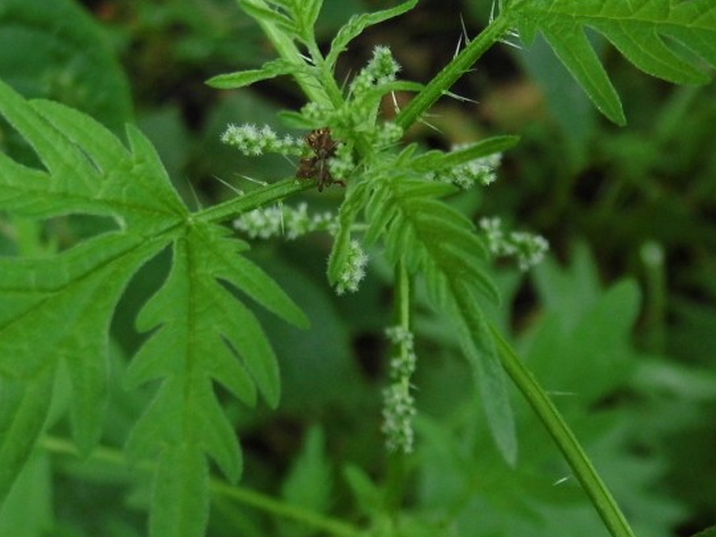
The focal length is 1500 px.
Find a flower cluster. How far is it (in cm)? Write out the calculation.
Pixel: (399, 393)
Edges: (398, 450), (402, 325)
Apparent span = sqrt((402 - 398)^2 + (450 - 325)^2) = 125 px
True span ≈ 1.9 cm
Depth = focal length * true span / apparent span = 1500 * 1.9 / 125 = 22.8 cm
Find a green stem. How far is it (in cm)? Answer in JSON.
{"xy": [574, 458], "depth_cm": 21.6}
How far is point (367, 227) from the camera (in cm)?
21.0
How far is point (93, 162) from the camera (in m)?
0.216
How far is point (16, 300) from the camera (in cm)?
21.1
